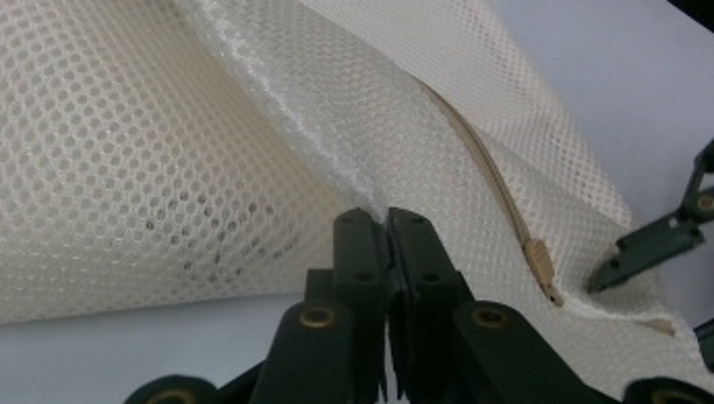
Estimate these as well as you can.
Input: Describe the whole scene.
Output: A white mesh item with a tan zipper lies on a pale, plain surface. Black gripper jaws reach in from the bottom and meet at the fabric, and part of another black mechanical gripper shows at the right edge.
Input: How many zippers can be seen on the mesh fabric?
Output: One
Input: Could you figure out which of the tan zipper near (491, 164) and the spot at (458, 36) is farther away?
Output: The spot at (458, 36), by depth.
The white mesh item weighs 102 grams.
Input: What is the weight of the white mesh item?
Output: 102 grams
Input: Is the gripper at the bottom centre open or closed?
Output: Closed
